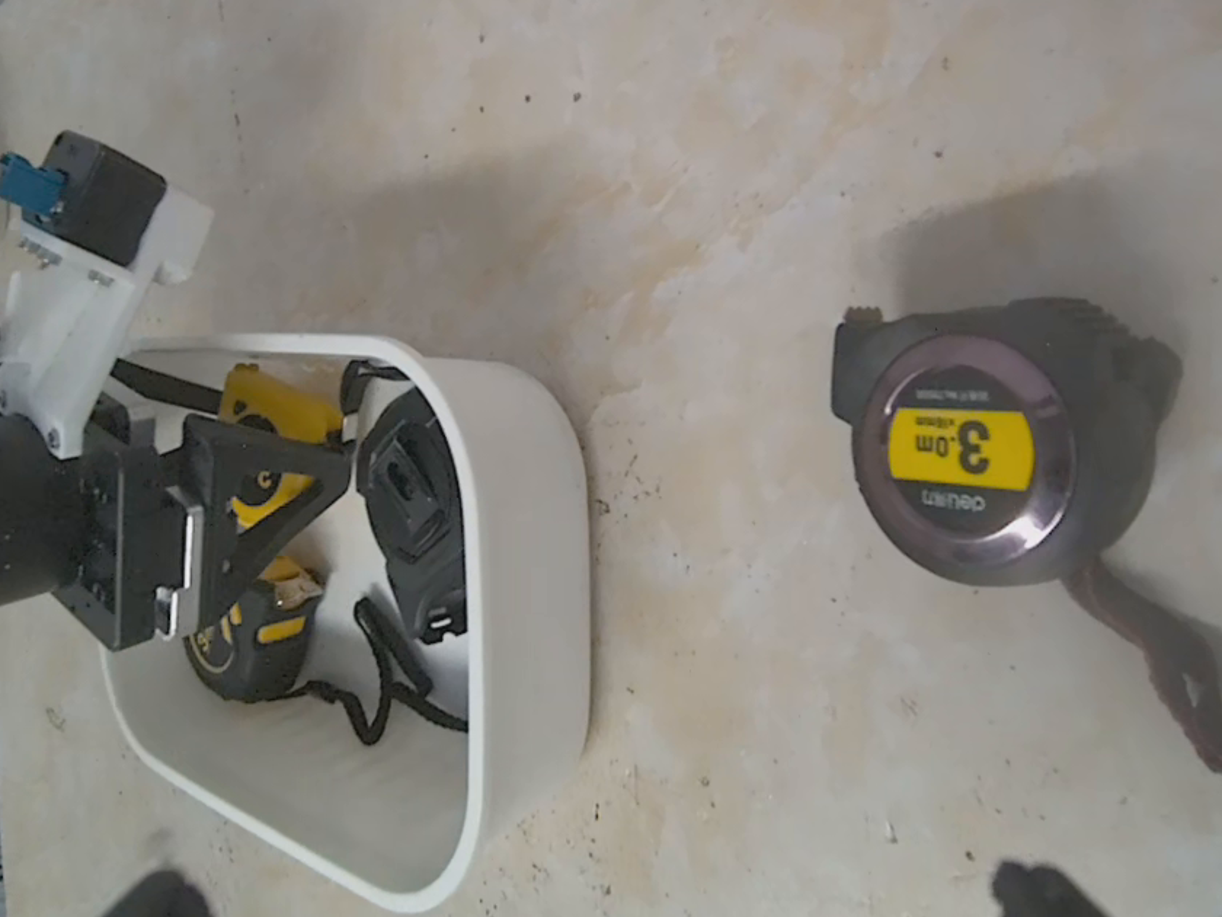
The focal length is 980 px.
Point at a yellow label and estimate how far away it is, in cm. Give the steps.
Position in the image: (969, 449)
Endpoints: (889, 442), (1033, 451)
Size in the image = √((1033 - 889)² + (451 - 442)²) = 144 px
Actual size ≈ 3.1 cm
Distance from the camera = focal length × actual size / size in the image = 980 × 3.1 / 144 = 21.1 cm
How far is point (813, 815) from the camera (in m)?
0.281
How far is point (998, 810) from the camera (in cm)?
24.8
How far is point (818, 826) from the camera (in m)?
0.280
